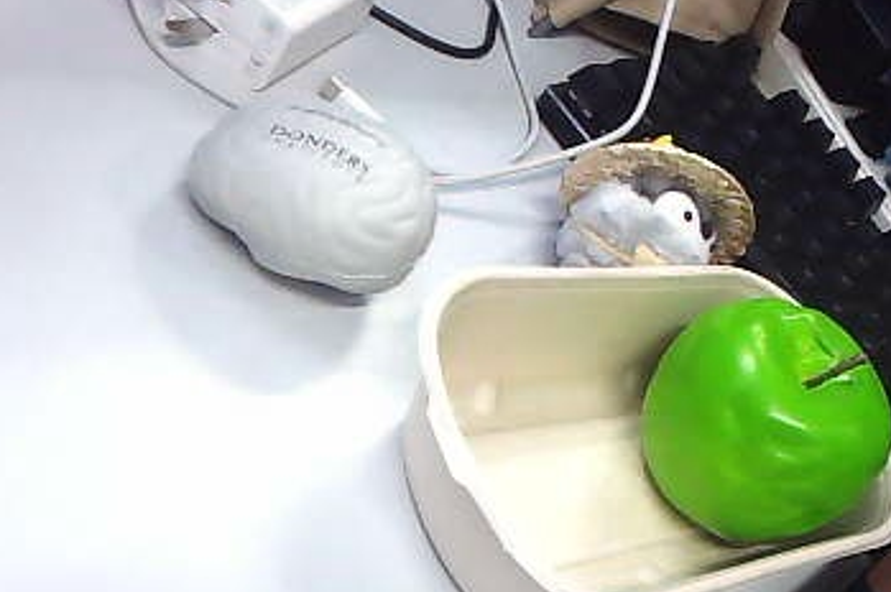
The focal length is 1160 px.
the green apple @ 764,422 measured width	80mm
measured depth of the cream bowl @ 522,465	376mm
